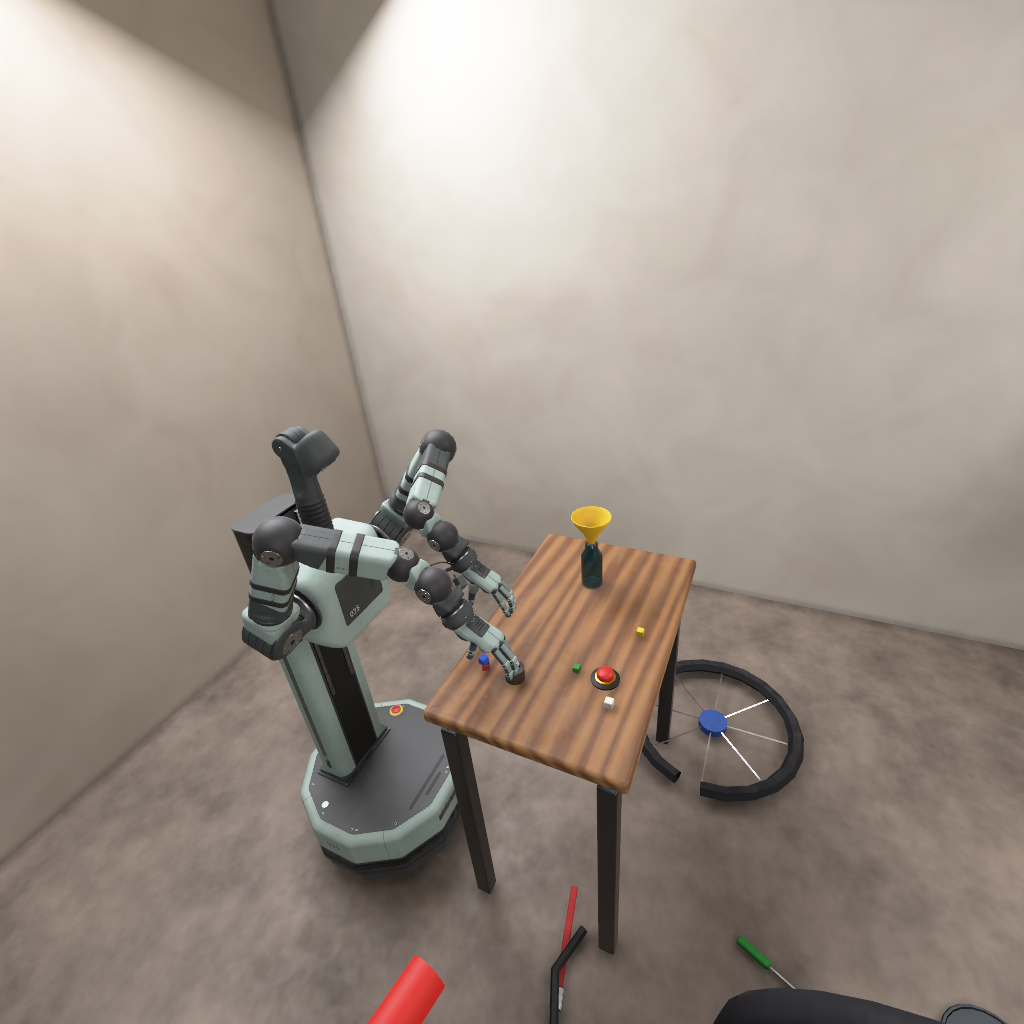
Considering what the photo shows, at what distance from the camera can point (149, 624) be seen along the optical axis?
219.1cm

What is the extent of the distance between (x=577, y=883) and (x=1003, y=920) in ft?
3.767

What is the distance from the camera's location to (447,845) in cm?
177.8

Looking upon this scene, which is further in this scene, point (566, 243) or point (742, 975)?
point (566, 243)

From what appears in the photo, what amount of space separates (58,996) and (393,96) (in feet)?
10.543

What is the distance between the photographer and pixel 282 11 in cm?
223.9

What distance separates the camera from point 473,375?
2.719 m

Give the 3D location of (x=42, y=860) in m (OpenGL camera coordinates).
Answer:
(-1.593, -1.182, -1.852)

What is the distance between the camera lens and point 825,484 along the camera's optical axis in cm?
225.6

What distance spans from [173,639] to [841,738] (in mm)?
2653

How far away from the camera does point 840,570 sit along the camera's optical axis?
2412 millimetres

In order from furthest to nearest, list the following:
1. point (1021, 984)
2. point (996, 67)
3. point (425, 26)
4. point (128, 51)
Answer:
point (425, 26)
point (128, 51)
point (996, 67)
point (1021, 984)

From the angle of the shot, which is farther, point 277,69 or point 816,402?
point 277,69

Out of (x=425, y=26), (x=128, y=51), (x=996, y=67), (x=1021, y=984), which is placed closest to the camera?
(x=1021, y=984)

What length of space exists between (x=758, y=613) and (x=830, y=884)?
1171 mm

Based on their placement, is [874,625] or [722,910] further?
[874,625]

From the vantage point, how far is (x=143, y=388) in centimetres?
203.3

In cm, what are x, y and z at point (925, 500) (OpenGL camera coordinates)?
(160.9, 4.5, -212.5)

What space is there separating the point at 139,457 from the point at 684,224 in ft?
7.250

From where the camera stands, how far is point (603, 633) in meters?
1.403

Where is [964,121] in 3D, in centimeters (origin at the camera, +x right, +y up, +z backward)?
(131.0, 113.0, -158.0)

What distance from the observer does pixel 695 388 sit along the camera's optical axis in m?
2.286

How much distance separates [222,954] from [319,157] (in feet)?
9.951
